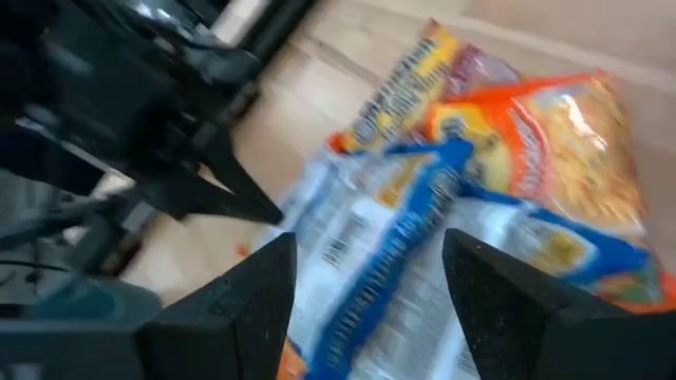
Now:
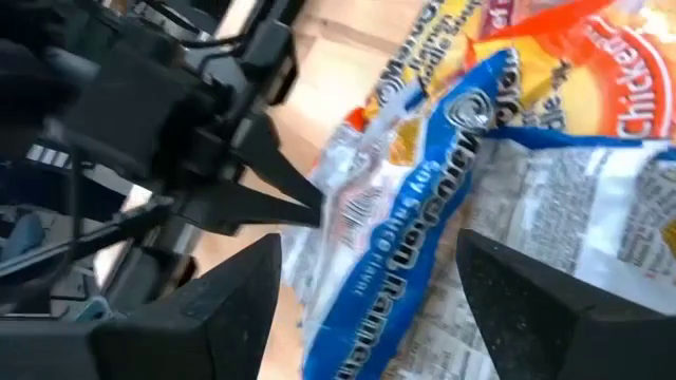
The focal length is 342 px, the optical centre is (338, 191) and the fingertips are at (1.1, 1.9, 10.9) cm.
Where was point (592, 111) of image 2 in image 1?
[502, 173]
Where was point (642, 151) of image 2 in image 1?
[516, 210]
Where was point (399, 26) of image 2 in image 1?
[383, 63]
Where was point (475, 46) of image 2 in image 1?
[436, 107]
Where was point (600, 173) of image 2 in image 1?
[485, 221]
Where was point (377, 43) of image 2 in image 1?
[363, 74]
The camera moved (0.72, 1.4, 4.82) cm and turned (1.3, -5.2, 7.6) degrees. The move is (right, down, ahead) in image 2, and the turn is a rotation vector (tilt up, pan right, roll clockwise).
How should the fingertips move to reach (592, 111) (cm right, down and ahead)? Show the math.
Match in image 1: (502, 173)
Lens distortion: small
Without the rotation = (502, 173) rotated by (-1.3, 5.2, -7.6) degrees = (538, 155)
Shift in x = 538 - 592 = -54 px
Pixels from centre = 538 - 338 = 200 px
Depth = (focal length * move right - pixels from centre * move ahead) / shift = (342 * 0.72 - 200 * 4.82) / (-54) = (246.24 - 964) / (-54) = -717.76 / (-54) = 13.3 cm
Right of the camera = (x - centre x) * depth / focal length = (592 - 338) * 13.3 / 342 = 9.9 cm
Down from the camera = (y - centre y) * depth / focal length = (111 - 191) * 13.3 / 342 = -3.1 cm
Offset = (right, down, depth) - fingertips = (9.9, -3.1, 13.3) - (1.1, 1.9, 10.9) = (8.8, -5.0, 2.4) cm
If I closed now, would that point be between the fingertips? no
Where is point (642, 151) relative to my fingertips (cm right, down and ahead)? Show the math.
Match in image 1: (516, 210)
Lens distortion: small
Without the rotation = (516, 210) rotated by (-1.3, 5.2, -7.6) degrees = (559, 192)
Shift in x = 559 - 642 = -83 px
Pixels from centre = 559 - 338 = 221 px
Depth = (focal length * move right - pixels from centre * move ahead) / shift = (342 * 0.72 - 221 * 4.82) / (-83) = (246.24 - 1065.22) / (-83) = -818.98 / (-83) = 9.9 cm
Right of the camera = (x - centre x) * depth / focal length = (642 - 338) * 9.9 / 342 = 8.8 cm
Down from the camera = (y - centre y) * depth / focal length = (151 - 191) * 9.9 / 342 = -1.2 cm
Offset = (right, down, depth) - fingertips = (8.8, -1.2, 9.9) - (1.1, 1.9, 10.9) = (7.7, -3.1, -1.0) cm
If I closed now, would that point be between the fingertips? no
